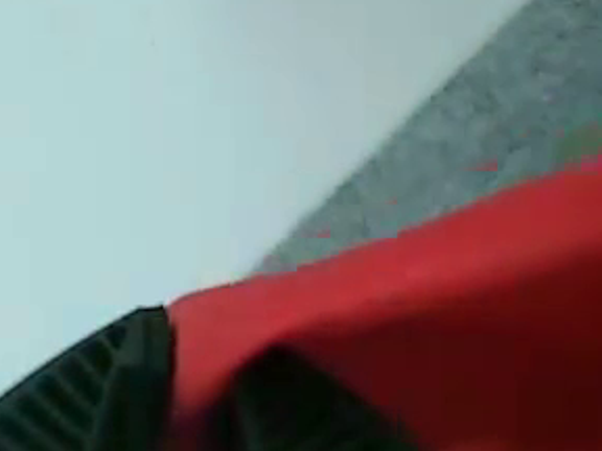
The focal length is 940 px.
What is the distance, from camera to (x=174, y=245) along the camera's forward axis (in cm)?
45.8

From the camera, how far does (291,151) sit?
45.0cm

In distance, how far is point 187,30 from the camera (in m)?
0.39

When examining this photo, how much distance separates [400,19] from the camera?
1.401ft

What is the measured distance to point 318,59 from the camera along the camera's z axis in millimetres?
425

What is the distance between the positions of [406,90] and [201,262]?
0.430 ft

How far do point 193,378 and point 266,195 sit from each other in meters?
0.34

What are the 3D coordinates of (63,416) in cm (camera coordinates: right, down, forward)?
(-2.7, 2.2, 10.7)

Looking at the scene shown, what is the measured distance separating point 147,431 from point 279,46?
31.2 centimetres

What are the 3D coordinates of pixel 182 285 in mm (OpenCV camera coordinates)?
(-60, 30, 478)

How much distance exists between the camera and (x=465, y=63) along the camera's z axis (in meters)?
0.43

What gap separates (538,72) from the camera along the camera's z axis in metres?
0.41

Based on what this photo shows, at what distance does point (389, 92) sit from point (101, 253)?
15.7 centimetres

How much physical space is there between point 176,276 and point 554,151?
0.634ft

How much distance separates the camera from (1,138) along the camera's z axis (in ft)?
1.27

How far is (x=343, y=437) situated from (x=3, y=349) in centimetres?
38.1

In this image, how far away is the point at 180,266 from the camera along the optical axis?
1.532 ft

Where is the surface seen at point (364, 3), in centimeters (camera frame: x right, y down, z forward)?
(2.8, -9.9, 41.7)
